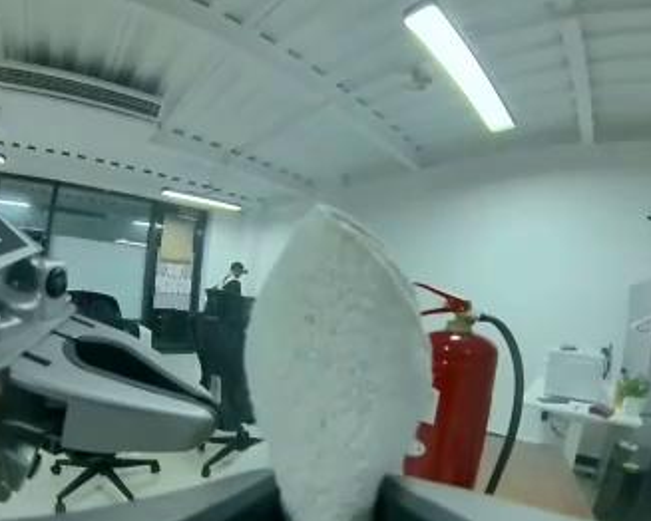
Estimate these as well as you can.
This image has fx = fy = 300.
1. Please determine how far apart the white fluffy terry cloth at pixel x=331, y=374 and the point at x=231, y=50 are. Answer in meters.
2.39
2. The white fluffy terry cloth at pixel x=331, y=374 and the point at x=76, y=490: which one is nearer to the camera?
white fluffy terry cloth at pixel x=331, y=374
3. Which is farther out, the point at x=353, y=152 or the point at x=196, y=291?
point at x=196, y=291
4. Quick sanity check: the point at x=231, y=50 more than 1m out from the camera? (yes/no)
yes
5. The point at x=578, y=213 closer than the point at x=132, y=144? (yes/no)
yes
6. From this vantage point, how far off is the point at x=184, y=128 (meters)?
3.14
